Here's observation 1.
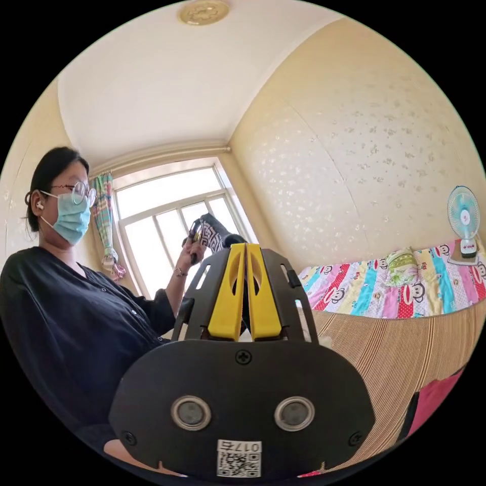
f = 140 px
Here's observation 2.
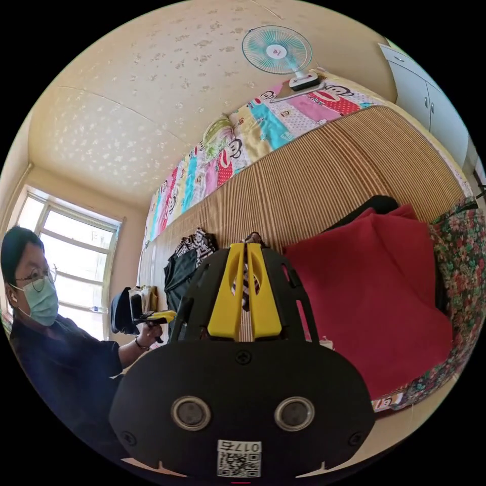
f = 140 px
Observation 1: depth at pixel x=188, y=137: 1.8 meters
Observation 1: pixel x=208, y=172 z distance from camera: 2.4 meters
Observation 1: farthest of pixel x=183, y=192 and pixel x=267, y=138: Pixel x=183, y=192
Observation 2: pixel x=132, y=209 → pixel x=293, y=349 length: 2.4 meters
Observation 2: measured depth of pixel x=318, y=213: 0.3 meters
